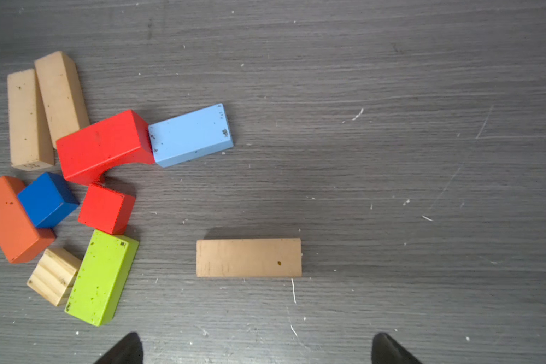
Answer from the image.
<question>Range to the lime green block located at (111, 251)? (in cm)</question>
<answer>The camera is 17.9 cm from the lime green block located at (111, 251).</answer>
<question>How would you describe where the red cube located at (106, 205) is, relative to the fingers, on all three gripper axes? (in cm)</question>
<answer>Travel 11.7 cm left, 0.6 cm up and 10.3 cm forward.</answer>
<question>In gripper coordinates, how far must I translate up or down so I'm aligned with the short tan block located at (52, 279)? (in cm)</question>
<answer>The up/down offset of the short tan block located at (52, 279) from the tool axis, in gripper coordinates, is 4.2 cm down.</answer>
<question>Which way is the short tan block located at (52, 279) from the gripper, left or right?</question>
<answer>Looks like left.</answer>
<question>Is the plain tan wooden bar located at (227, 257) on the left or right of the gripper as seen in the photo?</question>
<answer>The answer is left.</answer>
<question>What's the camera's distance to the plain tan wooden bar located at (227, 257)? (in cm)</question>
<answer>It's roughly 16.8 cm from the lens.</answer>
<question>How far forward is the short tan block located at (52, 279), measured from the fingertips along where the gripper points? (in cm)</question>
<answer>8.0 cm in the pointing direction.</answer>
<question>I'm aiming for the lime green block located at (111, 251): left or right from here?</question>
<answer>Left, no doubt.</answer>
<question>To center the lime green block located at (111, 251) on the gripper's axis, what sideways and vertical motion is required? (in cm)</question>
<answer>In the gripper frame, pointing the fingers straight at the lime green block located at (111, 251) calls for a shift of 11.1 cm left and 2.1 cm down.</answer>
